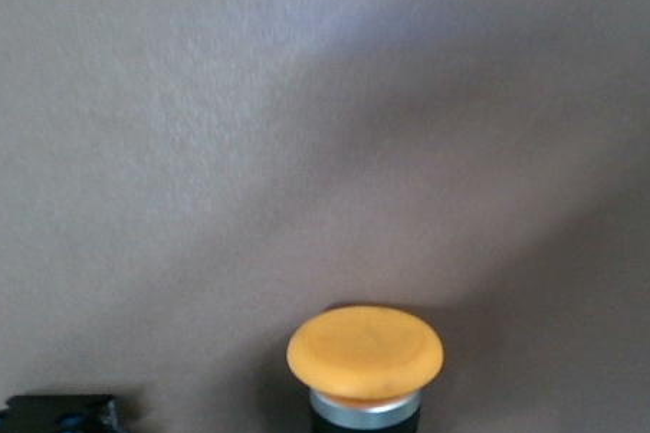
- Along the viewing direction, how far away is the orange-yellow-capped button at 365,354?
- about 0.141m
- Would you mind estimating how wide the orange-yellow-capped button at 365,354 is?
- about 0.040m
